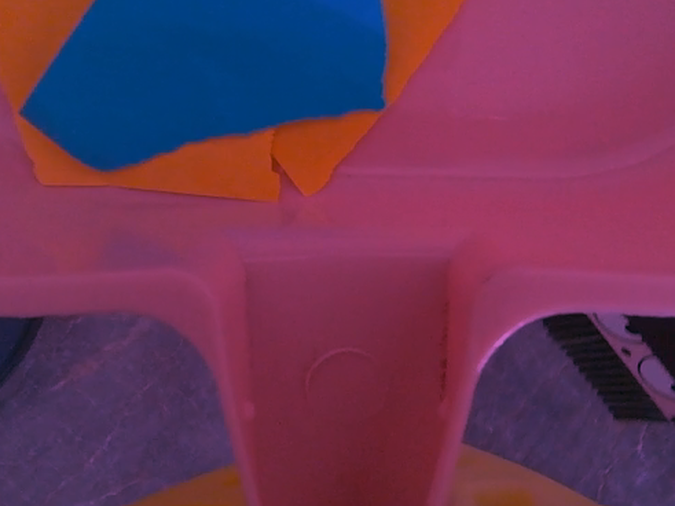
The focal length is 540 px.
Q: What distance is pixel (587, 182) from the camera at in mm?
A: 76 mm
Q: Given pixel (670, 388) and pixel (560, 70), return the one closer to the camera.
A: Pixel (560, 70)
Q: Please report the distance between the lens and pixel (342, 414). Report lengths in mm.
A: 64 mm
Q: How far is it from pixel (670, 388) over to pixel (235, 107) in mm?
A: 378 mm
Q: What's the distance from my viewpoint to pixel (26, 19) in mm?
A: 68 mm
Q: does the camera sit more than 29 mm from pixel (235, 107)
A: Yes
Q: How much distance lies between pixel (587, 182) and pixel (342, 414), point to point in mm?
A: 47 mm
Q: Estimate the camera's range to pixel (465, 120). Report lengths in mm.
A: 79 mm
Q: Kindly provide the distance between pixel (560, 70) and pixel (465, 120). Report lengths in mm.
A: 15 mm
